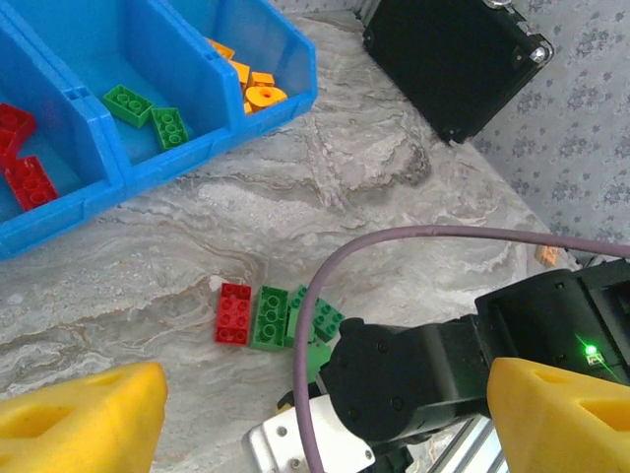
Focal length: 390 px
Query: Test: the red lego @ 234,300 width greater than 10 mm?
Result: yes
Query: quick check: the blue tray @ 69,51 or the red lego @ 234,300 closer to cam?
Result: the red lego
